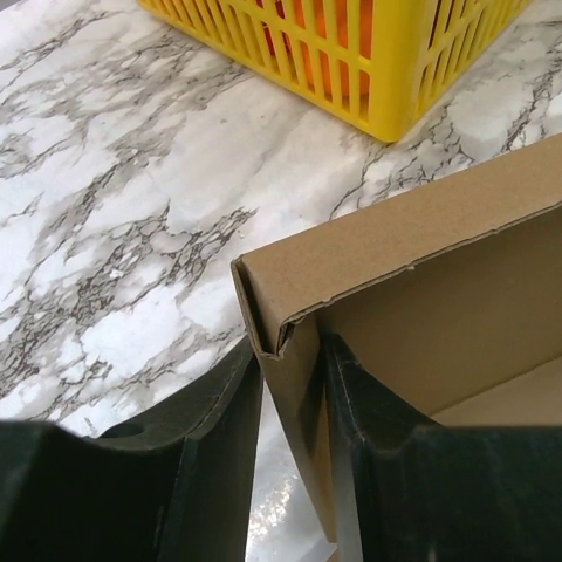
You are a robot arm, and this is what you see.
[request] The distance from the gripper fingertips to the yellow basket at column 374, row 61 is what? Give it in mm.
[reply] Around 160mm, I'd say.
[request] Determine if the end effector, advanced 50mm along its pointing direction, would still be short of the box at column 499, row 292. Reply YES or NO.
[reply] NO.
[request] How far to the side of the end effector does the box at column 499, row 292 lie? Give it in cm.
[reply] Estimate: 7.7cm right.
